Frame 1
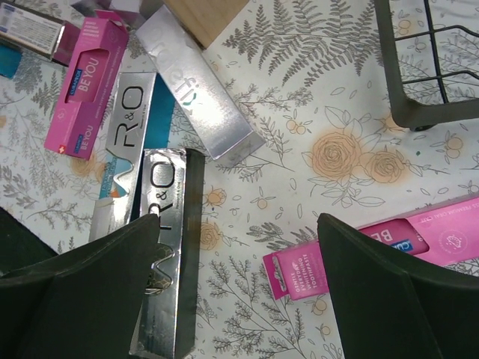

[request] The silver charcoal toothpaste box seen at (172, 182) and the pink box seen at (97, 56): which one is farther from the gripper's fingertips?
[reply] pink box
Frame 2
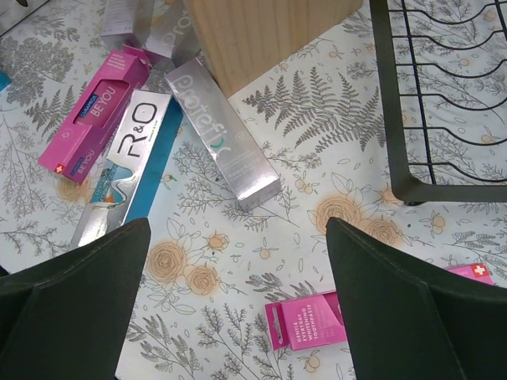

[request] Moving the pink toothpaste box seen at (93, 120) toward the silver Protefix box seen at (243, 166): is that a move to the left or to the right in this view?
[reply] right
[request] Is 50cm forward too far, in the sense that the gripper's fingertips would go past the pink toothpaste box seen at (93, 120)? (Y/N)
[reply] Y.
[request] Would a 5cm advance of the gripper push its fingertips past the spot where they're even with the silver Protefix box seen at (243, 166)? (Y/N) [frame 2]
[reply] N.
